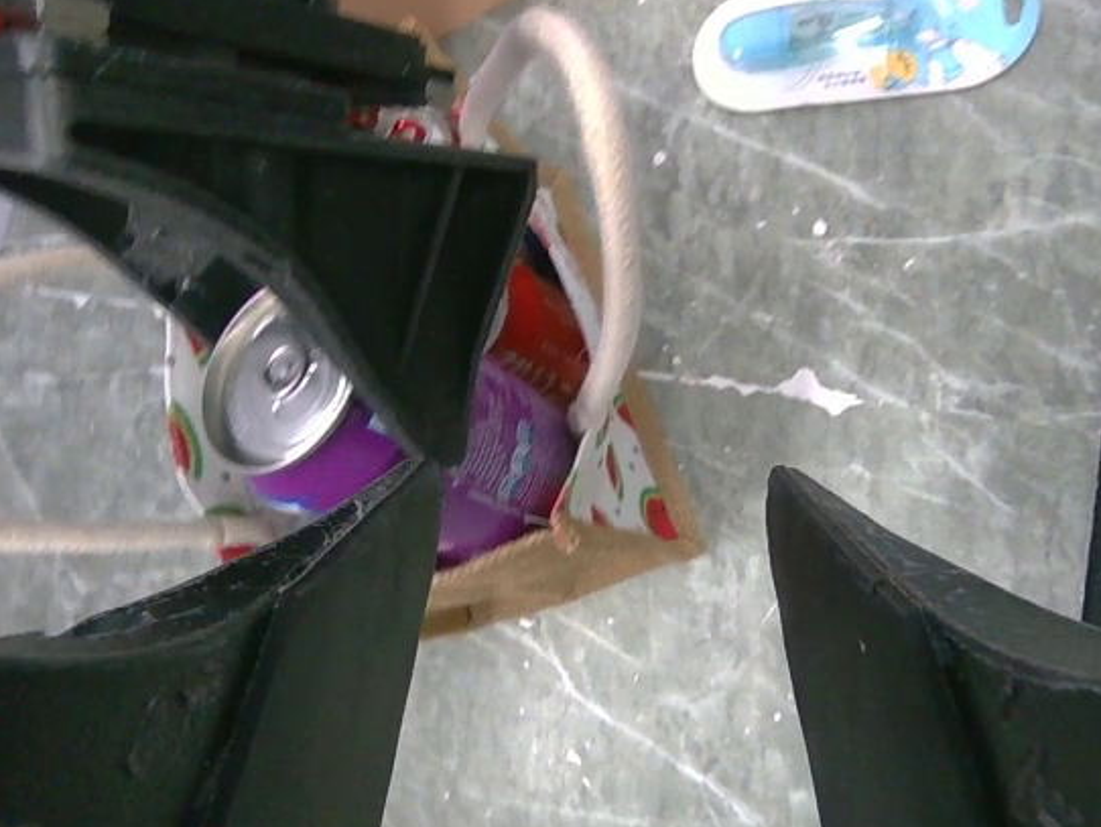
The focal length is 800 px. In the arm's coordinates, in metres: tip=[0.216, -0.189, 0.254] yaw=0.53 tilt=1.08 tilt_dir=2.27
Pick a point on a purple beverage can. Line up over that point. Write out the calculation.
Purple beverage can: pixel (285, 419)
Where the gripper would land: (776, 518)
Error right in the picture ≈ -0.091 m
Error up in the picture ≈ 0.019 m
Picture right, in the arm's axes = (cos(yaw), sin(yaw)) = (cos(0.53), sin(0.53)) = (0.863, 0.506)
Picture up, in the arm's axes = (-sin(yaw), cos(yaw)) = (-0.506, 0.863)
Move = error right × picture right + error up × picture up = -0.091 × (0.863, 0.506) + 0.019 × (-0.506, 0.863) = (-0.088, -0.030) m
New position = tip + move = (0.216, -0.189) + (-0.088, -0.030) = (0.128, -0.219) m
Length of the move = √((-0.088)² + (-0.030)²) = 0.093 m
Already lined up (within 0.02 m)? 0.093 ≥ 0.02, so no
